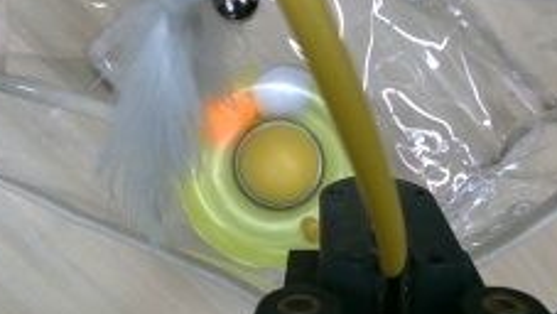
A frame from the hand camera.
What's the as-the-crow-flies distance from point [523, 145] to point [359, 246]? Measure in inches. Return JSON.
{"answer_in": 12.7}
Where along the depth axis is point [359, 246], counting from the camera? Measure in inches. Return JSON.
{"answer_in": 3.3}
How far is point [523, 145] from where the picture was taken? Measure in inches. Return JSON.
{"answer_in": 14.3}
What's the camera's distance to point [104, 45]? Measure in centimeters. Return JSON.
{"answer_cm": 32.9}
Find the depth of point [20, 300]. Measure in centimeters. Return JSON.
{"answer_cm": 34.0}
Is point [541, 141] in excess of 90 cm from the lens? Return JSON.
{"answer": false}
